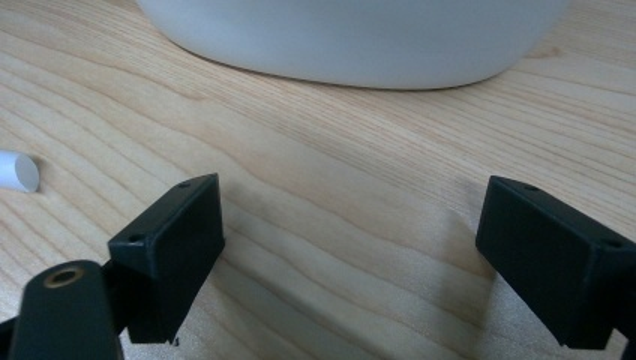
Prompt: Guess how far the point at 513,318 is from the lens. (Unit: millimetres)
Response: Its depth is about 91 millimetres.

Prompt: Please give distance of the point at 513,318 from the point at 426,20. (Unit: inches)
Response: About 3.5 inches, straight-line.

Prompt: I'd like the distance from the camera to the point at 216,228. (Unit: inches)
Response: 3.4 inches or so.

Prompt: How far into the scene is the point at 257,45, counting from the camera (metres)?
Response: Depth: 0.116 metres.

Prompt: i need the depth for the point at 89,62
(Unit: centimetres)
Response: I'd estimate 13.8 centimetres.

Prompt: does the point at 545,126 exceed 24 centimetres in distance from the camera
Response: no

